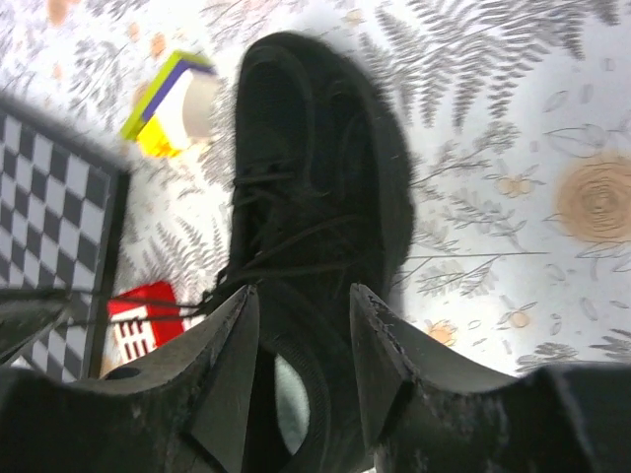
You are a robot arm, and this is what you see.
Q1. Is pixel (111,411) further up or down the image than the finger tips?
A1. down

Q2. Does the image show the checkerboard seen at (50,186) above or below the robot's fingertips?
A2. above

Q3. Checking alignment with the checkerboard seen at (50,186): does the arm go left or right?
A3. left

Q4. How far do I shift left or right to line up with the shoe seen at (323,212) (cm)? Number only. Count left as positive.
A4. -1.0

